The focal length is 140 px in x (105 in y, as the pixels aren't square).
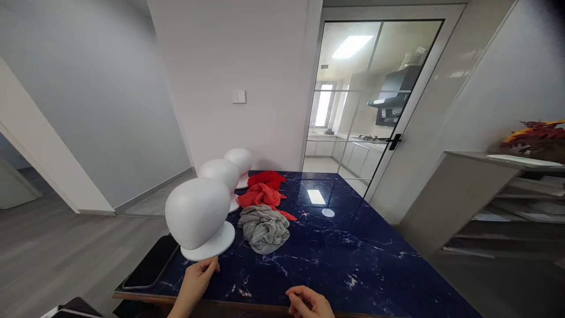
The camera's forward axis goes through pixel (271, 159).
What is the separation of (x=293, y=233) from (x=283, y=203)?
7.04 inches

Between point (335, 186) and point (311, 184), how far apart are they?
142 millimetres

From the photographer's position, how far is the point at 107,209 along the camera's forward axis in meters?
1.599

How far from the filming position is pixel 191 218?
323 mm

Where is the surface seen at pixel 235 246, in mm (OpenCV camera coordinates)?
(-116, 370, 438)

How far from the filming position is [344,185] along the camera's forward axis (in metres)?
0.828

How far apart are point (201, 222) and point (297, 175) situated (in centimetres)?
75.2

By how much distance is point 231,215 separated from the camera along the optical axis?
57.7 centimetres

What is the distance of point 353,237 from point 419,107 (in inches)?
49.03

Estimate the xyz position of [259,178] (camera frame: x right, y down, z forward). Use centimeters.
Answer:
(-7.1, 15.2, 84.2)

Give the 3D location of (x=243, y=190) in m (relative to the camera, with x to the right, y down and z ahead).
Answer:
(-0.154, 0.231, 0.765)

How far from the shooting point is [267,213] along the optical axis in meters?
0.506

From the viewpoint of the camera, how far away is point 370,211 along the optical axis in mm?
601

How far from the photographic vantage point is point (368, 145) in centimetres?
221.3

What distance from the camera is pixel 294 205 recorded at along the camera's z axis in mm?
636

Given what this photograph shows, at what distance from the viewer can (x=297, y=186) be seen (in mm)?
817
